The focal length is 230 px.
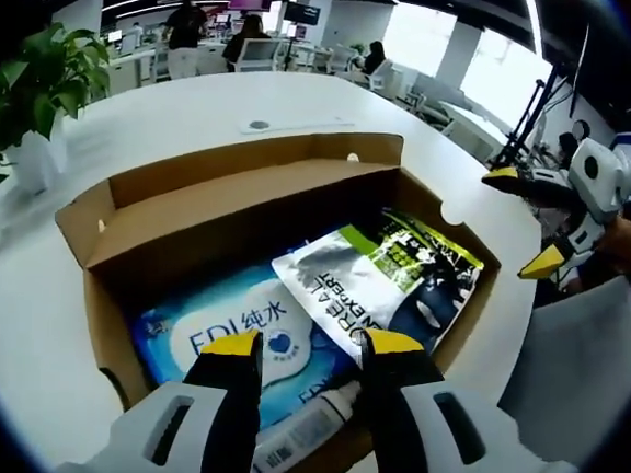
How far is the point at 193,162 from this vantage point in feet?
0.770

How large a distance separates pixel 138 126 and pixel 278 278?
0.483 metres

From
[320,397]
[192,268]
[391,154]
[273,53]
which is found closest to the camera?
[320,397]

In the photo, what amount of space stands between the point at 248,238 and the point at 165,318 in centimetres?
8.9

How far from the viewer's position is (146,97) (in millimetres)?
469

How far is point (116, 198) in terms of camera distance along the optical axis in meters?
0.187

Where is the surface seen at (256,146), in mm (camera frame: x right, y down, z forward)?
(-76, -117, 279)

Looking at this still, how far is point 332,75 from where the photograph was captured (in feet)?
10.211

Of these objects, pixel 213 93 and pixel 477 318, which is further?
pixel 213 93

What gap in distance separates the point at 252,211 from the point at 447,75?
17.688 ft

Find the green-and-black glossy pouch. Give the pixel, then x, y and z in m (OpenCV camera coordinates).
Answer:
(393, 287), at (0.056, 0.037, 0.157)

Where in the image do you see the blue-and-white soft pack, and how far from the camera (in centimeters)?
[242, 311], 15.6 centimeters

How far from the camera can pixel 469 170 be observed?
1.801 feet

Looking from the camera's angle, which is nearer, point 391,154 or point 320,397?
point 320,397

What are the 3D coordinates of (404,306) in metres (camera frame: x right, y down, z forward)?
(0.062, 0.048, 0.147)

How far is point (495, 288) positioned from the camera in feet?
0.892

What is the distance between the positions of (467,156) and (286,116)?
61.5cm

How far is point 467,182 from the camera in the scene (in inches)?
19.01

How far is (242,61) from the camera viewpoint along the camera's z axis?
1843 mm

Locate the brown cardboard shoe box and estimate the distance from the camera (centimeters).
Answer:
(251, 205), 14.7 centimeters
